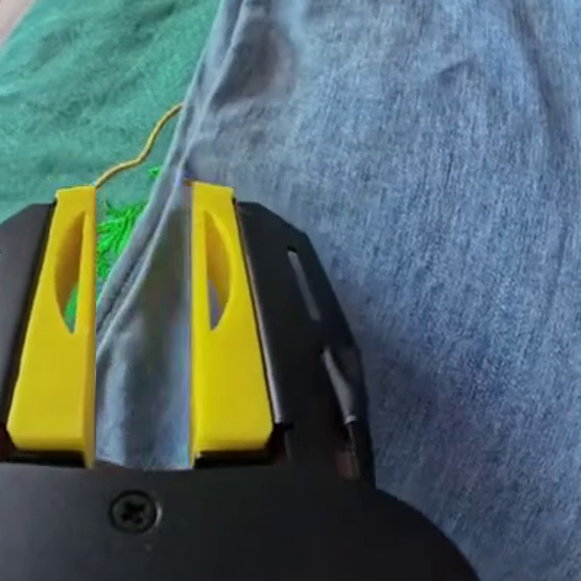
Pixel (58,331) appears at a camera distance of 7 cm.
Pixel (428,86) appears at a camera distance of 18 cm.
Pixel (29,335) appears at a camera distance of 7 cm.
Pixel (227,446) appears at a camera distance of 7 cm.
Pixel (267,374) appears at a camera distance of 8 cm.
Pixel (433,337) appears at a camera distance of 15 cm.
